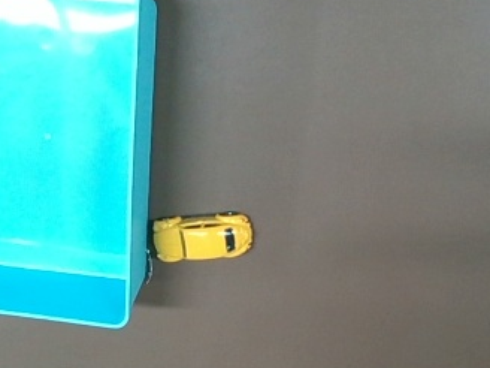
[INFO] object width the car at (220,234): 4.6 cm
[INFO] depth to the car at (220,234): 60.5 cm
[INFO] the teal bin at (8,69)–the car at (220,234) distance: 27.6 cm
